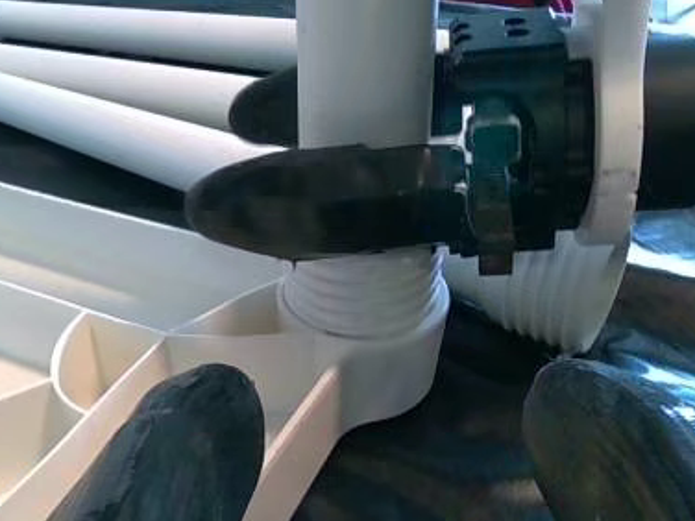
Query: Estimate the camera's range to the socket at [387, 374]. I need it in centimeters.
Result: Roughly 22.5 centimeters from the viewpoint.
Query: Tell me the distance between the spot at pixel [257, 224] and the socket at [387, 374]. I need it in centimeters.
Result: Estimated: 7.0 centimeters.
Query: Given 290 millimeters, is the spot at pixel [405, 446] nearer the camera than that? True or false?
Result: true
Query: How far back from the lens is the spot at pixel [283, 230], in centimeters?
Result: Maybe 18.2 centimeters.
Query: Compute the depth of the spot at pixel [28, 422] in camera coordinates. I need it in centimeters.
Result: 20.2 centimeters from the camera.
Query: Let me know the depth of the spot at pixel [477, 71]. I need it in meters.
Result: Approximately 0.181 meters.
